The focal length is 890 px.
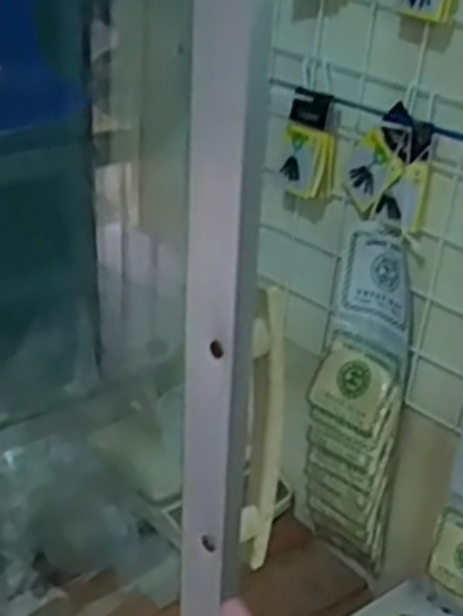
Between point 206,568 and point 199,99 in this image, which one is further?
point 206,568

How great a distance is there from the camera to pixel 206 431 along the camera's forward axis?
14.63 inches

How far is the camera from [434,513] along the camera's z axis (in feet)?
2.854

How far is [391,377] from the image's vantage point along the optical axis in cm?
83.3

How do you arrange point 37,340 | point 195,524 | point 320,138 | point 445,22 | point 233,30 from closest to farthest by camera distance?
point 233,30 < point 195,524 < point 445,22 < point 320,138 < point 37,340

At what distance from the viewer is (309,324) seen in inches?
37.43

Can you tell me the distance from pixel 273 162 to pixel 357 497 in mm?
349

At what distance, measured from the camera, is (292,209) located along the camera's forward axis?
921mm

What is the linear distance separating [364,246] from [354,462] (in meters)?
0.213

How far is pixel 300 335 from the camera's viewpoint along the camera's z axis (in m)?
0.964

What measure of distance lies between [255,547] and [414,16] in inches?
19.37

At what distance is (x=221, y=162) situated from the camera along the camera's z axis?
326mm

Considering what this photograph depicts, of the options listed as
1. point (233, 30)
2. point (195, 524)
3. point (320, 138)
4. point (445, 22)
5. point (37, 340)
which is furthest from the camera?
point (37, 340)

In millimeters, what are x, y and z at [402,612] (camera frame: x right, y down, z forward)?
(175, 313, 875)

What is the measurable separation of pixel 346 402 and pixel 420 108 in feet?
0.923

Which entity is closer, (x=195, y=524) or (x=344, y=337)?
(x=195, y=524)

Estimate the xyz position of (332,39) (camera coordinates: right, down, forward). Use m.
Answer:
(0.092, -0.239, 0.824)

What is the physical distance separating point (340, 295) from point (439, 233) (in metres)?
0.128

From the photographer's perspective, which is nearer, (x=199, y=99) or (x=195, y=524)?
(x=199, y=99)

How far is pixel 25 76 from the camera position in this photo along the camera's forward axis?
90.7 cm

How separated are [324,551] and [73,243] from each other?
1.432 ft

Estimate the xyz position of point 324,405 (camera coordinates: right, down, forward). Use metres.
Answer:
(0.094, 0.098, 0.879)

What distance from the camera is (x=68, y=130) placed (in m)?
0.928
